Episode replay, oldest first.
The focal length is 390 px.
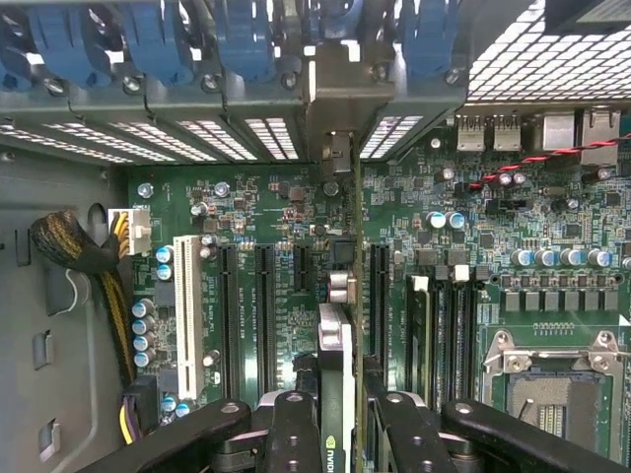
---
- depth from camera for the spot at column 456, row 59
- The spot at column 456, row 59 sits about 9.5 centimeters away.
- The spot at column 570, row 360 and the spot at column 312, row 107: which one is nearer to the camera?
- The spot at column 312, row 107 sits closer.
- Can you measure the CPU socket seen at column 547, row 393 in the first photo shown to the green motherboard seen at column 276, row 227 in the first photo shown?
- Estimated: 17.4 centimeters.
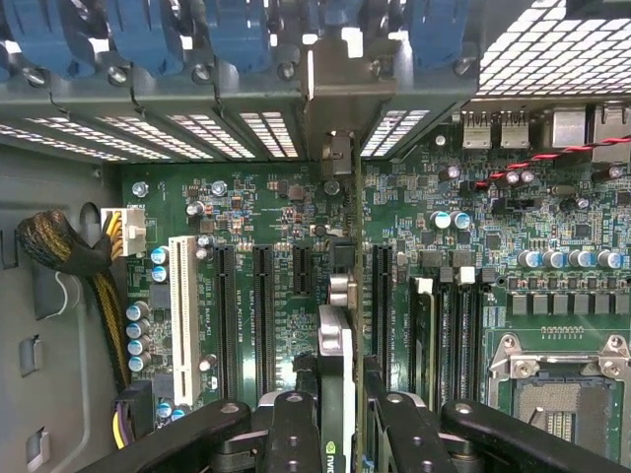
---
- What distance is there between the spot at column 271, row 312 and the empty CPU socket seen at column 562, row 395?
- It's about 15.9 centimeters.
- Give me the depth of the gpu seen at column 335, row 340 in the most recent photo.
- Maybe 13.2 centimeters.
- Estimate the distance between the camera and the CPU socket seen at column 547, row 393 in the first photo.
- 21.0 centimeters from the camera.
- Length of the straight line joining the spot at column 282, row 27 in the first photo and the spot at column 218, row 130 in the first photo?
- 4.8 centimeters
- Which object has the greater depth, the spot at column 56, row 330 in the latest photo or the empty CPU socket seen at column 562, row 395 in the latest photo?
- The farther one is the empty CPU socket seen at column 562, row 395 in the latest photo.
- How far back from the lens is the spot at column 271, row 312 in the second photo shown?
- Roughly 20.4 centimeters.
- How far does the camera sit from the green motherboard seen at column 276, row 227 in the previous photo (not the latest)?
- Approximately 20.9 centimeters.
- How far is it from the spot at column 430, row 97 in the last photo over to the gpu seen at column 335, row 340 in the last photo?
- I'd say 8.1 centimeters.
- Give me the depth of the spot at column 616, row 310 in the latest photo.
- Maybe 19.5 centimeters.
